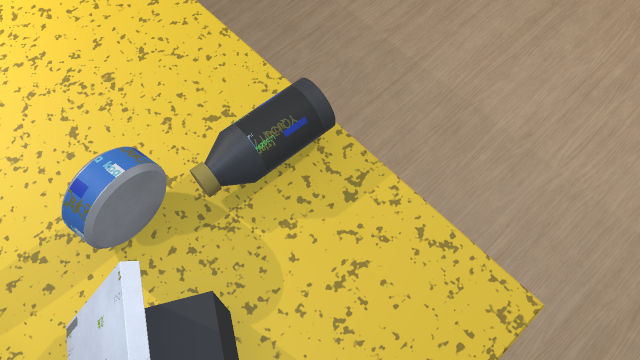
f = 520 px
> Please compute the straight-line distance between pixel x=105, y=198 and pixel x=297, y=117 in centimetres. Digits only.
17.2
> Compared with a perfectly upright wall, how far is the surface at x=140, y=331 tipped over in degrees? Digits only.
53
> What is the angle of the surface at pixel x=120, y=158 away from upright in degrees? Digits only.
57
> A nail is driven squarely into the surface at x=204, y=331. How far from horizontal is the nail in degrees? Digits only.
90
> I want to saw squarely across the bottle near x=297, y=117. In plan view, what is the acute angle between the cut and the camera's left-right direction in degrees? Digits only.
52
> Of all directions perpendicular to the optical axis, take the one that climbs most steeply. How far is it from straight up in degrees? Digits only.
64
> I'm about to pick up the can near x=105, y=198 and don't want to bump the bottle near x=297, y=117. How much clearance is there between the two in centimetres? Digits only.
2.1
